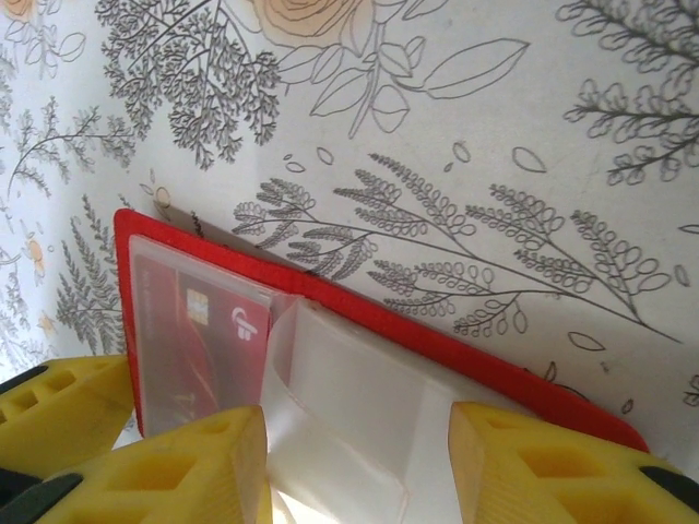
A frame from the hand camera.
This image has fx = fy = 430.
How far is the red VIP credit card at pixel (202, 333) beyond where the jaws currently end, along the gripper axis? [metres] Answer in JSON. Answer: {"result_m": 0.043}
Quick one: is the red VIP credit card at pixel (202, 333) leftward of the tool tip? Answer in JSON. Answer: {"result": true}
